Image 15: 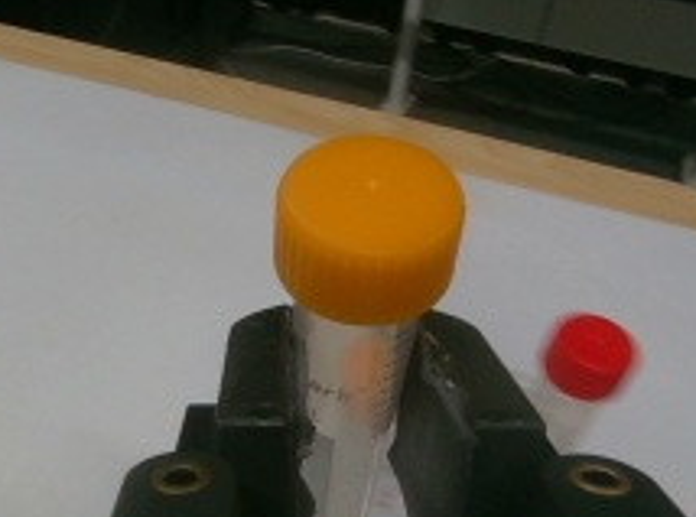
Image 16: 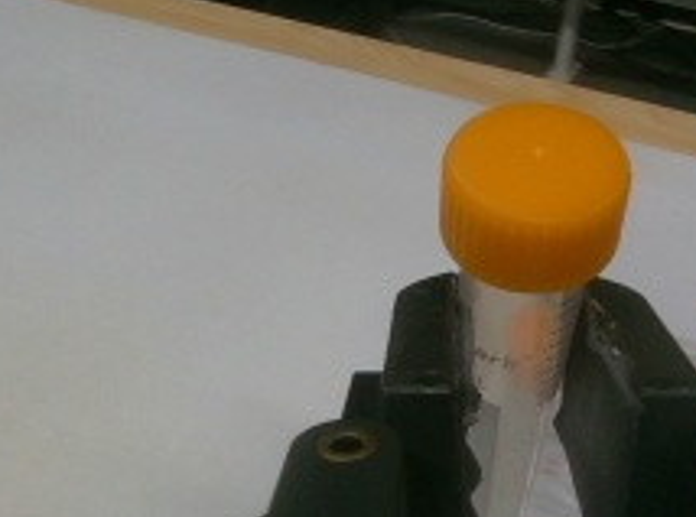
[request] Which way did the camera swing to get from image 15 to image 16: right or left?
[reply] left
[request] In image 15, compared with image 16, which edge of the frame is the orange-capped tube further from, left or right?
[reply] right
